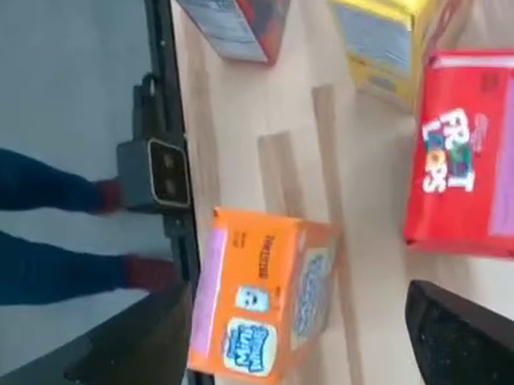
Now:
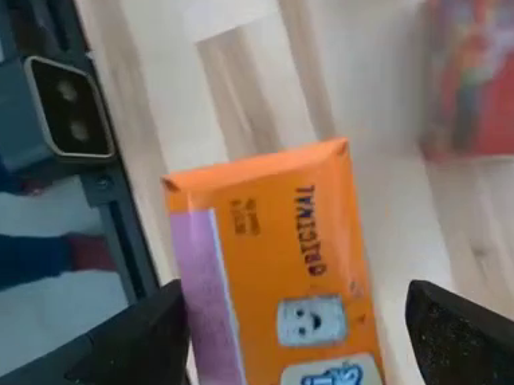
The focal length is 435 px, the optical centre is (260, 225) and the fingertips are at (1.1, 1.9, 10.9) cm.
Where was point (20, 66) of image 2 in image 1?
[144, 145]
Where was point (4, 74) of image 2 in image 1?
[133, 148]
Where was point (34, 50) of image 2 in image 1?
[152, 133]
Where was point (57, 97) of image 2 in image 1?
[161, 164]
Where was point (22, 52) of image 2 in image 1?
[146, 136]
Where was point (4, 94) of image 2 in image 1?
[132, 161]
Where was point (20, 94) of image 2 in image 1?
[142, 163]
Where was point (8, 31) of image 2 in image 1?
[139, 120]
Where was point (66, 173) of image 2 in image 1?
[153, 211]
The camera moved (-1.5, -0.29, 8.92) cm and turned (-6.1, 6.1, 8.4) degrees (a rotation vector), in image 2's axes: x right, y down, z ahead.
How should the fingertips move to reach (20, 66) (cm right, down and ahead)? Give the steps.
Same point in image 1: (144, 145)
Lens distortion: small
Without the rotation = (144, 145) rotated by (6.1, -6.1, -8.4) degrees = (75, 115)
Parallax in x = 75 - 20 = 55 px
Pixels from centre = 75 - 260 = -185 px
Depth = (focal length · move right - pixels from centre · move ahead) / parallax = (435 · (-1.5) - (-185) · 8.92) / 55 = (-652.5 - (-1650.2)) / 55 = 997.7 / 55 = 18.1 cm
Right of the camera = (x - centre x) · depth / focal length = (20 - 260) · 18.1 / 435 = -10.0 cm
Down from the camera = (y - centre y) · depth / focal length = (66 - 225) · 18.1 / 435 = -6.6 cm
Offset = (right, down, depth) - fingertips = (-10.0, -6.6, 18.1) - (1.1, 1.9, 10.9) = (-11.1, -8.5, 7.2) cm
Is that point where the fingertips would close? no
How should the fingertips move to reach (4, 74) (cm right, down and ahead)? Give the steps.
Same point in image 1: (133, 148)
Lens distortion: small
Without the rotation = (133, 148) rotated by (6.1, -6.1, -8.4) degrees = (63, 120)
Parallax in x = 63 - 4 = 59 px
Pixels from centre = 63 - 260 = -197 px
Depth = (focal length · move right - pixels from centre · move ahead) / parallax = (435 · (-1.5) - (-197) · 8.92) / 59 = (-652.5 - (-1757.24)) / 59 = 1104.74 / 59 = 18.7 cm
Right of the camera ≈ -11.1 cm
Down from the camera ≈ -6.6 cm
Offset = (right, down, depth) - fingertips = (-11.1, -6.6, 18.7) - (1.1, 1.9, 10.9) = (-12.2, -8.5, 7.8) cm
Is that point where the fingertips would close? no
